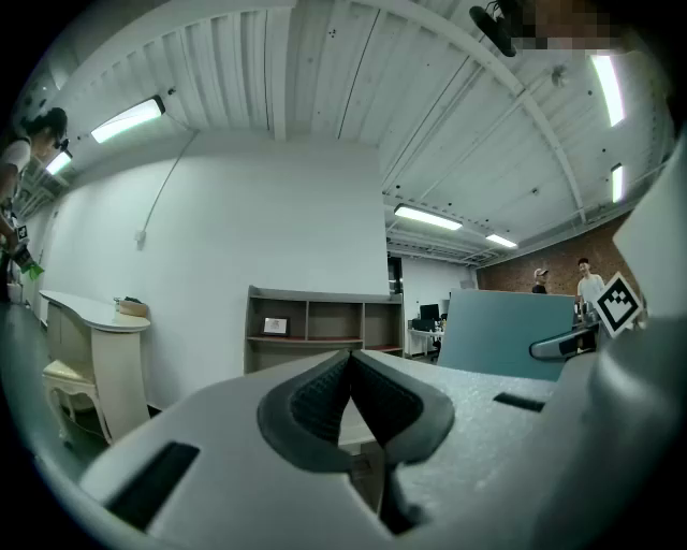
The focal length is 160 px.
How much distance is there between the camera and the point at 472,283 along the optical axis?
4.596 metres

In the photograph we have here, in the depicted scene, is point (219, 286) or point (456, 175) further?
point (456, 175)

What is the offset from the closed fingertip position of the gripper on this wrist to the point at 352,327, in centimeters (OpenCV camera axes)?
(4.0, 27.8, 85.2)

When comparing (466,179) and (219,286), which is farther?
(466,179)

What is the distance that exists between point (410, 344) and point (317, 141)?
4071mm

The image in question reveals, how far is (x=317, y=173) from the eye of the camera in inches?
46.18

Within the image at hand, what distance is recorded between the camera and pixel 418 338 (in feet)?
11.564

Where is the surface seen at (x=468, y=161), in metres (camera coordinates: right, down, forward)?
(1.491, -1.345, 1.437)

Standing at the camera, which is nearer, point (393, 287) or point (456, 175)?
point (456, 175)

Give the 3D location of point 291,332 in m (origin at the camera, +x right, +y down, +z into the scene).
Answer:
(-0.305, 0.341, 0.871)

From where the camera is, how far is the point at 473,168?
1.501m

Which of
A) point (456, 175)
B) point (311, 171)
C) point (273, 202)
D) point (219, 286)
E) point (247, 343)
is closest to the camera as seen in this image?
point (247, 343)

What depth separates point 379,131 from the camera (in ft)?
4.142

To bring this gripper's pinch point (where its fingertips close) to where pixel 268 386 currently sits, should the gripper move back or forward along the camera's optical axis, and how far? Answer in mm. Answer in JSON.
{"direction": "back", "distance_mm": 49}

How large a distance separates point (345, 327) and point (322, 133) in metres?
1.743

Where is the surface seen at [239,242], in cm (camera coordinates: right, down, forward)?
(-66.6, -19.6, 91.6)

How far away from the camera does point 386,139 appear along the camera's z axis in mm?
1340

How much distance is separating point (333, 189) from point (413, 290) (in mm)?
3469

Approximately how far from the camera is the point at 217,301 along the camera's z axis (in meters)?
0.810

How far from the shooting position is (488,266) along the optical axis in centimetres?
419.6

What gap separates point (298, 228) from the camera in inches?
40.61

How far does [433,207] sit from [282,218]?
8.085 ft

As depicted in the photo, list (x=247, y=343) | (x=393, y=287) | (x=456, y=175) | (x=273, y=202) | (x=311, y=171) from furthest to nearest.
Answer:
1. (x=393, y=287)
2. (x=456, y=175)
3. (x=311, y=171)
4. (x=273, y=202)
5. (x=247, y=343)

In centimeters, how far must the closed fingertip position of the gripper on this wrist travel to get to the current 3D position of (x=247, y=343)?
82.8

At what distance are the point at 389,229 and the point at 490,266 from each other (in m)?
4.144

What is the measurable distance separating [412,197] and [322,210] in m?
1.756

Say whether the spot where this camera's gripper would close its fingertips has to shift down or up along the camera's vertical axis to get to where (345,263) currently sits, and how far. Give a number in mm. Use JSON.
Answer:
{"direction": "up", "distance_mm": 115}
